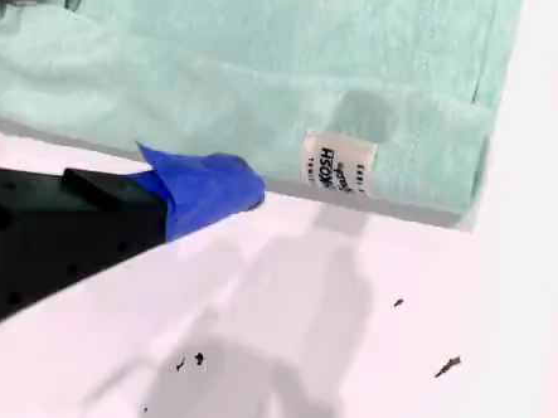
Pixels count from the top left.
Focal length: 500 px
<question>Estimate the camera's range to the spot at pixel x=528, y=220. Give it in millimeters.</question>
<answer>100 mm</answer>
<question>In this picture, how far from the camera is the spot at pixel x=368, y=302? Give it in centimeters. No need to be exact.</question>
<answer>11 cm</answer>
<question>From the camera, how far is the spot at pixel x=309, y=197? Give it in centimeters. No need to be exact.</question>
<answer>13 cm</answer>
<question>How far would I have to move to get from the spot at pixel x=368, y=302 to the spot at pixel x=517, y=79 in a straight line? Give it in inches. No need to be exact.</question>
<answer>2 in</answer>
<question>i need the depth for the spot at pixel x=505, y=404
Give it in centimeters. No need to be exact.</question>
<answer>10 cm</answer>
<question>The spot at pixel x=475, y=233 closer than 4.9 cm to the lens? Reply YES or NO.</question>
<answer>NO</answer>
